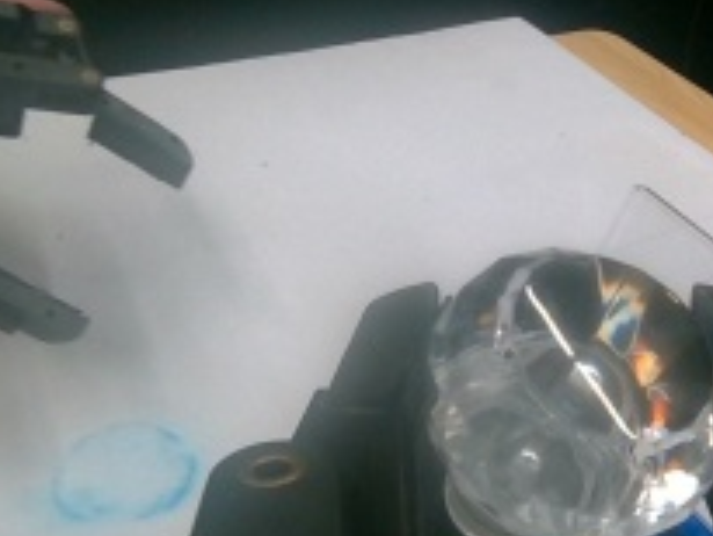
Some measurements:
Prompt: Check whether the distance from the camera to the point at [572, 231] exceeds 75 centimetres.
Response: No

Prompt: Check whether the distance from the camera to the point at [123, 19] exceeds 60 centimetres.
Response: Yes

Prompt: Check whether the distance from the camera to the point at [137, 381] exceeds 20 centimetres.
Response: Yes

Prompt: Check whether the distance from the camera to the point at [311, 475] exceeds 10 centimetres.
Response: No

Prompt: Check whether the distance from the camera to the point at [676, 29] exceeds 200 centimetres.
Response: No

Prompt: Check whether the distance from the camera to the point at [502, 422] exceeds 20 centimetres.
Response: No

